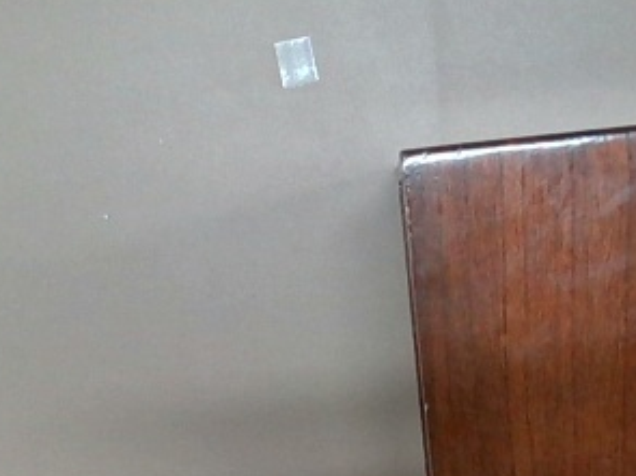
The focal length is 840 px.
Give the depth of point [261, 39] relative to the camera. Tell me briefly.
=> Close to 22.4in.
Of point [195, 229] and point [473, 386], which one is farther from the camera? Tell me briefly.
=> The farther one is point [195, 229].
What depth does the camera see point [296, 261] at? Tell me briefly.
=> I'd estimate 22.6in.
Give me the depth of point [104, 151]. Tell me briefly.
=> The camera is 22.8in from point [104, 151].
Guess how far point [149, 250] is from the lens. Tell me briefly.
=> Somewhere near 22.9in.
